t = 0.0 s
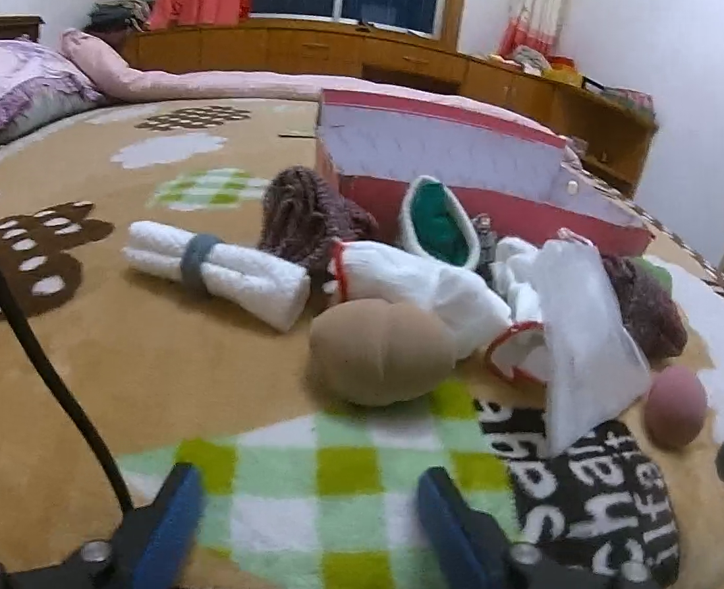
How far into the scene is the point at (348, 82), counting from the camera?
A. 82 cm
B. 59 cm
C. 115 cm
C
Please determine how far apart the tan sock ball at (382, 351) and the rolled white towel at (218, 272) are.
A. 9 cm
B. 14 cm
A
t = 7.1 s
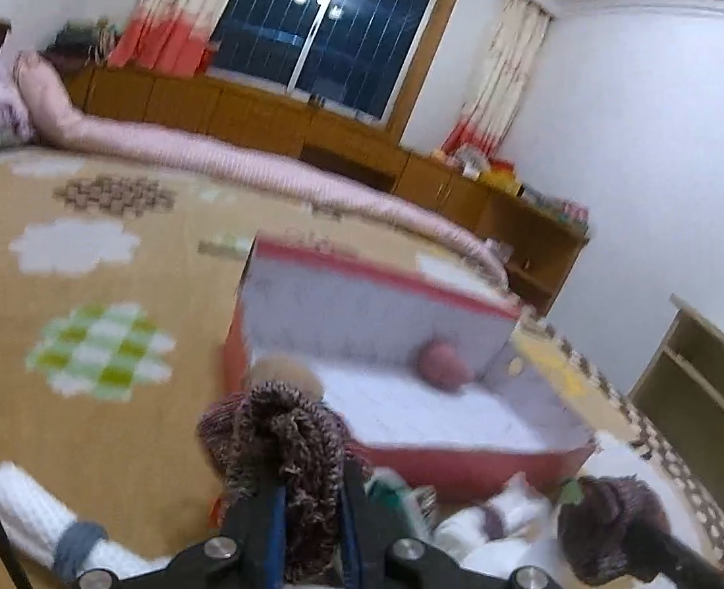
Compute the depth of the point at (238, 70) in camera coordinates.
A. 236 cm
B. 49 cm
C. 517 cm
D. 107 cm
A
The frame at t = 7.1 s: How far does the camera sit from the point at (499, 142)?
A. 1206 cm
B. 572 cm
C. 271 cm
C
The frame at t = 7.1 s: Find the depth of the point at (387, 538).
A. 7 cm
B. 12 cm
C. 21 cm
A
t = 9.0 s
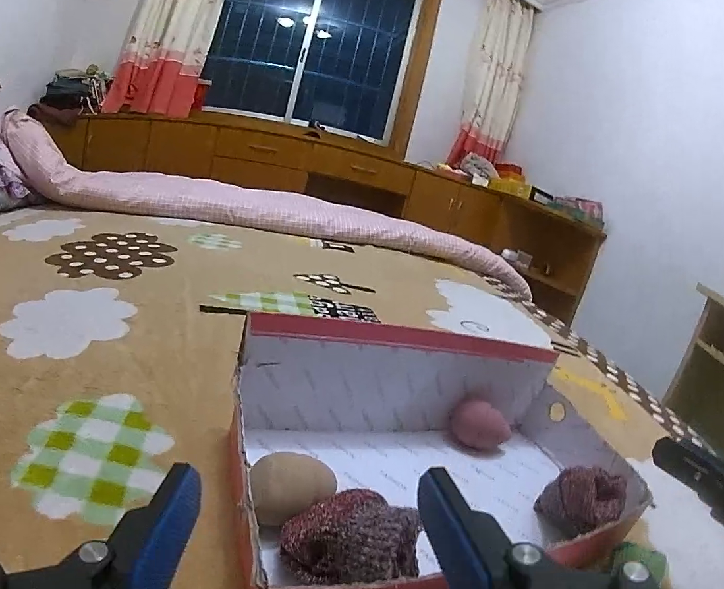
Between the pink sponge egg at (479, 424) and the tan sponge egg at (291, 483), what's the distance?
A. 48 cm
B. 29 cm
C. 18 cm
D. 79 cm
C
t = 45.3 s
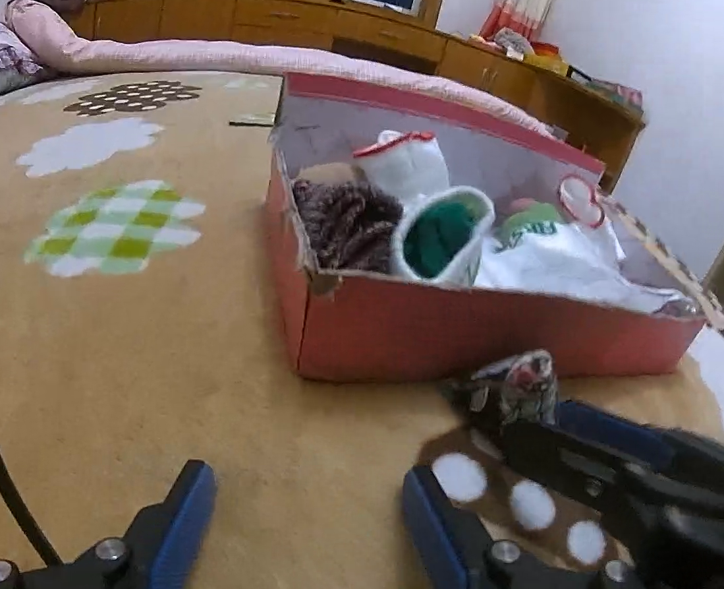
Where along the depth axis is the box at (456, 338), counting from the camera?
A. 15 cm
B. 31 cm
A
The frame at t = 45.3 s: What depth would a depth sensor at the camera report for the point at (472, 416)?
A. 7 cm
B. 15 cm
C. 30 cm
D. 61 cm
B
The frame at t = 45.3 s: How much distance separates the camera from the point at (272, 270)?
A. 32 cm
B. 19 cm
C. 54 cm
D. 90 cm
B
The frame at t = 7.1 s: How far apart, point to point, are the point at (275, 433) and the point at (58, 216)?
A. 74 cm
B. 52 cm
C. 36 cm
B
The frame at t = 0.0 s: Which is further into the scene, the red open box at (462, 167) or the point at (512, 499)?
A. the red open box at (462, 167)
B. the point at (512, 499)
A
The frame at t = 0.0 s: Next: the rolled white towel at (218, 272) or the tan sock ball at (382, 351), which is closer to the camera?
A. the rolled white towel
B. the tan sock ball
B
